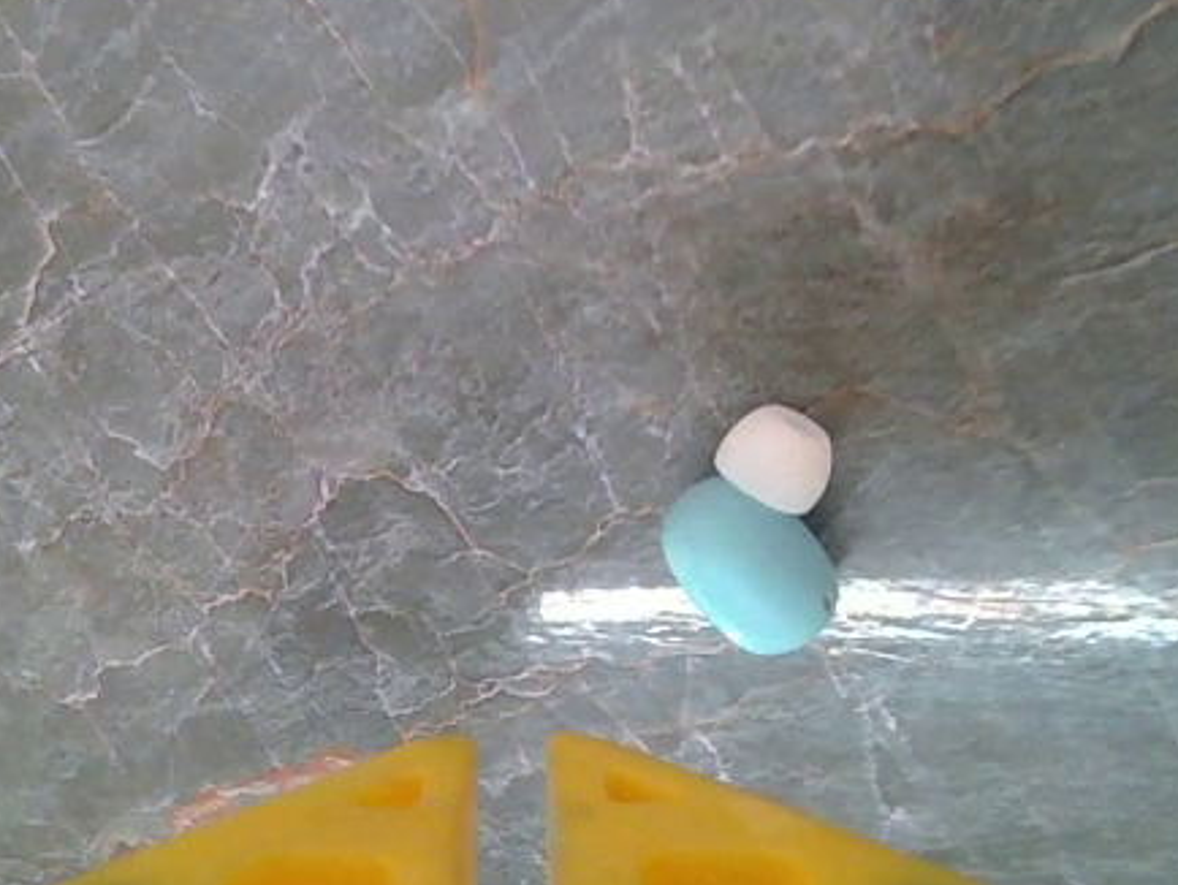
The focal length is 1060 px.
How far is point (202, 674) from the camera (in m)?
0.180
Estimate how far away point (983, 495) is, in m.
0.115
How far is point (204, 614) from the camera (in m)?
0.174
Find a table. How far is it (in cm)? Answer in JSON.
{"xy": [177, 150], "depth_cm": 14.6}
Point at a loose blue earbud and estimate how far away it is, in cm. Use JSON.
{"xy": [750, 566], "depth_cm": 11.6}
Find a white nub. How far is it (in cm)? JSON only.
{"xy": [772, 454], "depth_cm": 11.5}
